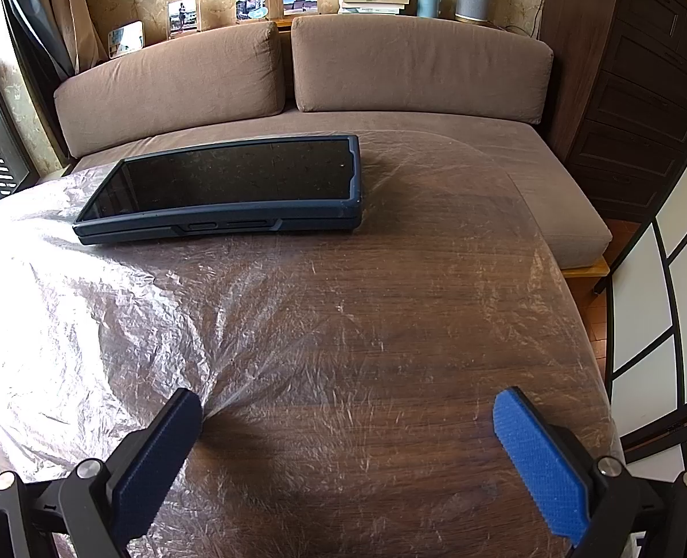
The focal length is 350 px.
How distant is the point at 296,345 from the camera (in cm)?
12.4

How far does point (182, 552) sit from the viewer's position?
7.7cm

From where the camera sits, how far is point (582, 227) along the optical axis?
834 millimetres

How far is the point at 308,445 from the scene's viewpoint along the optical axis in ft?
0.333

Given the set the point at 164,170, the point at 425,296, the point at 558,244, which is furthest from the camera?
the point at 558,244

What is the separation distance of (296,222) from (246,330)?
53mm

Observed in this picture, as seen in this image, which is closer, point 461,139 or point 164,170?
point 164,170

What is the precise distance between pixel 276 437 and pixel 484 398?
71 mm

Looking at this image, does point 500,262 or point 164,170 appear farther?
point 164,170

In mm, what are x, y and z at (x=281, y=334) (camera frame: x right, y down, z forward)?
(-23, 20, 127)

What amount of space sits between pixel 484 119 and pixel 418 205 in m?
1.197

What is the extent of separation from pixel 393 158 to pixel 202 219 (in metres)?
0.113

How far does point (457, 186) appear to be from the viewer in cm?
18.2

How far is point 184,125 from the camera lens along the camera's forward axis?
3.594ft

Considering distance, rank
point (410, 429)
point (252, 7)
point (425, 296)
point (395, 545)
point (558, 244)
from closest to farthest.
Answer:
point (395, 545), point (410, 429), point (425, 296), point (558, 244), point (252, 7)

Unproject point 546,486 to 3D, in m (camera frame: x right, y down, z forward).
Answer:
(0.050, 0.050, 0.065)

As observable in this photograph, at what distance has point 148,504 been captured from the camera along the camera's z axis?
0.206 feet

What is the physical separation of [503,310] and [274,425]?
0.318ft

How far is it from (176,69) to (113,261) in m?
1.145

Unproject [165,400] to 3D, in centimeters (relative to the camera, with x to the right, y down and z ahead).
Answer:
(-6.4, 4.2, 11.0)

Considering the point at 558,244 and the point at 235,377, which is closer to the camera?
the point at 235,377

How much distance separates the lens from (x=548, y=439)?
0.071 meters

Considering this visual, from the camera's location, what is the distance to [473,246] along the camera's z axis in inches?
6.04
